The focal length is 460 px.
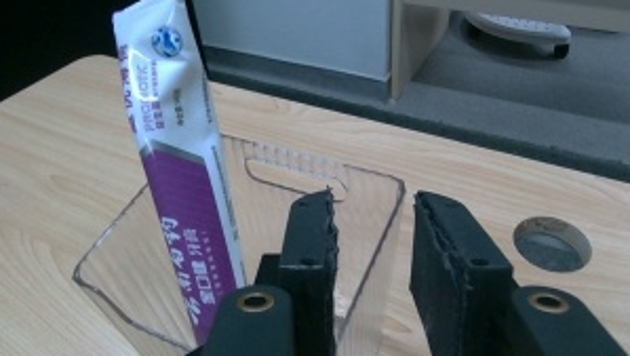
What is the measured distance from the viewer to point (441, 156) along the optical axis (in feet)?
1.247

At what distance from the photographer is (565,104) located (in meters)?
1.461

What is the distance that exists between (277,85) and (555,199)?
144.0cm

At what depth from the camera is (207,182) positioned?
208mm

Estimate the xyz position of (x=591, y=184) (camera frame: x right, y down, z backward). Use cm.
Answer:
(21.2, 0.5, -34.2)

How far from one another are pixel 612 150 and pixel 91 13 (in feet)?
5.327

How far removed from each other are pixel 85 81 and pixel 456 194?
42.5 cm

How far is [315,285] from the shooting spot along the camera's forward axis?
74 millimetres

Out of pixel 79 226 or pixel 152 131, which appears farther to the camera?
pixel 79 226

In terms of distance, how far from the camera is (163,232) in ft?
0.674

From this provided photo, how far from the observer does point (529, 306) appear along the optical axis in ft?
0.213

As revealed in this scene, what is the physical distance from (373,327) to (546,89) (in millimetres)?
1580

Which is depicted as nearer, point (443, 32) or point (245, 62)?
point (245, 62)

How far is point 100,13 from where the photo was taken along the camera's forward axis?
147.0cm

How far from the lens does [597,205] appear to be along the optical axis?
326mm

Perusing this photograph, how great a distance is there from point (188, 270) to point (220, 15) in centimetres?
162.2

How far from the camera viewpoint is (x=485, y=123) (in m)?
1.420

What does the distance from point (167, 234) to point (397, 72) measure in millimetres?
1381

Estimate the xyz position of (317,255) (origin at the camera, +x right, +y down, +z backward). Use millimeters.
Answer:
(0, 13, -76)

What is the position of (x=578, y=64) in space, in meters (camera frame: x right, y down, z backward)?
(0.963, -0.416, -1.647)

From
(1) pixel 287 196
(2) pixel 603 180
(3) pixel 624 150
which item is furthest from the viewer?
(3) pixel 624 150

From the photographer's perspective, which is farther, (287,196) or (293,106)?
(293,106)

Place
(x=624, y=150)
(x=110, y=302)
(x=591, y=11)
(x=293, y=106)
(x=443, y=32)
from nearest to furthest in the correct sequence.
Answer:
1. (x=110, y=302)
2. (x=293, y=106)
3. (x=591, y=11)
4. (x=624, y=150)
5. (x=443, y=32)
